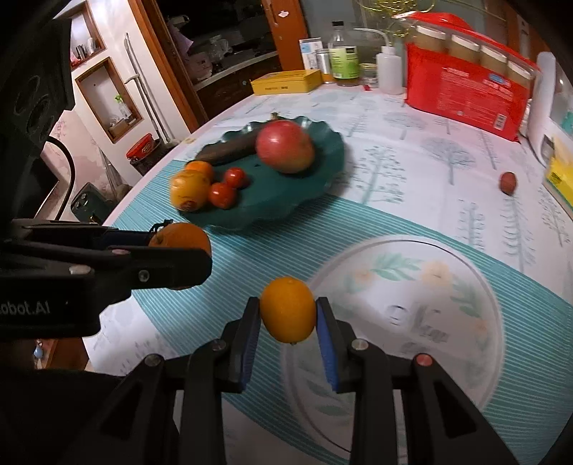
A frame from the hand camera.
Report the depth value at the point at (286, 296). Use a full sentence. The distance between the lens and the point at (286, 296) is 4.2 inches.
Is the point at (407, 186) more in the foreground than the point at (458, 131)? Answer yes or no. yes
The point at (203, 198) is how far from the camera? Use a full sentence. In this image, the depth of the point at (203, 198) is roughly 9.4 inches.
The point at (270, 207) and the point at (282, 303): which of them is farther from the lens? Use a full sentence. Between the point at (270, 207) and the point at (282, 303), the one lying at greater depth is the point at (270, 207).
Along the viewing direction, how far away is the point at (284, 259)? Use a full sentence. The camera is separated from the point at (284, 259) by 8.1 inches.
Can you measure the point at (286, 296) to the point at (284, 259)? Use a full sentence. The distance of the point at (286, 296) from the point at (284, 259) is about 3.9 inches.
